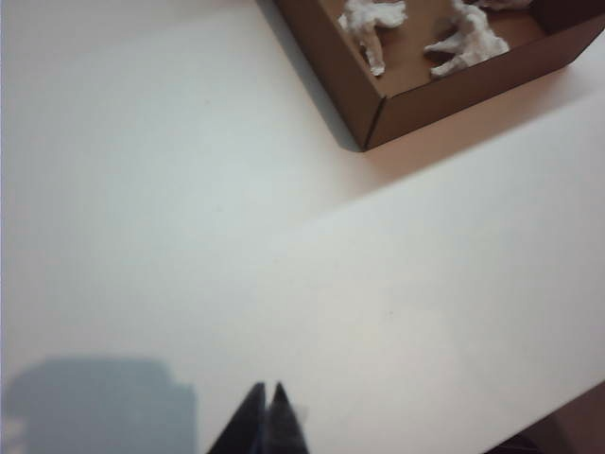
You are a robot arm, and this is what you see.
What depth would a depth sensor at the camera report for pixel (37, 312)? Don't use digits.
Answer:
Twenty-six centimetres
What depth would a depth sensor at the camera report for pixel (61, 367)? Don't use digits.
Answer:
Twenty-five centimetres
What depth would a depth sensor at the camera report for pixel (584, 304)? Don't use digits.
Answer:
Twenty-nine centimetres
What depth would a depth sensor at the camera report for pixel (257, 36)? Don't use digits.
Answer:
Thirty-four centimetres
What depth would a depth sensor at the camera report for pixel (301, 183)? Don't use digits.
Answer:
Thirty centimetres
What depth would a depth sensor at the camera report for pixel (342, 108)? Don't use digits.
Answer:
Thirty-one centimetres
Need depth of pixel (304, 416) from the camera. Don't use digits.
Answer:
Twenty-five centimetres
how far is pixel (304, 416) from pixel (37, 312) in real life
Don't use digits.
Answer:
Seventeen centimetres
